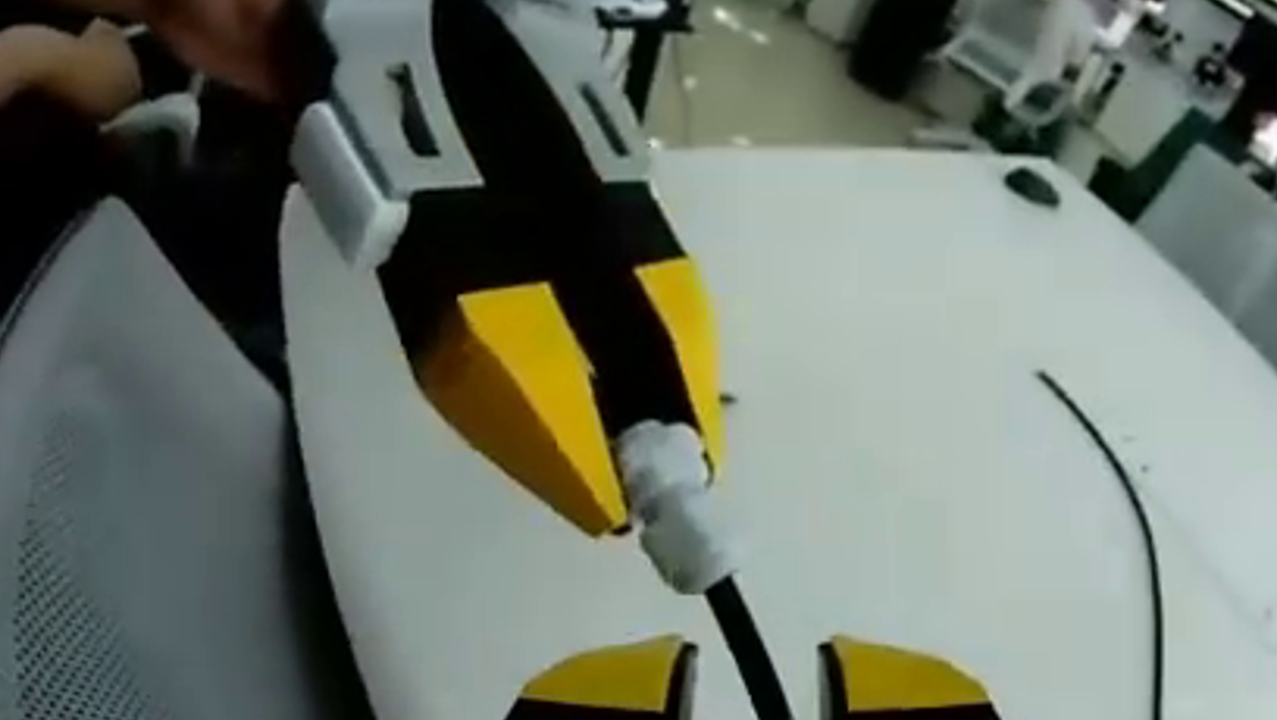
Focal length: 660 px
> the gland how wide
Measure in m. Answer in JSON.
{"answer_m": 0.017}
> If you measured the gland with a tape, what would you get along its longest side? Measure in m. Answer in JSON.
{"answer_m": 0.033}
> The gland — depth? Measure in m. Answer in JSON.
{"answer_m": 0.115}
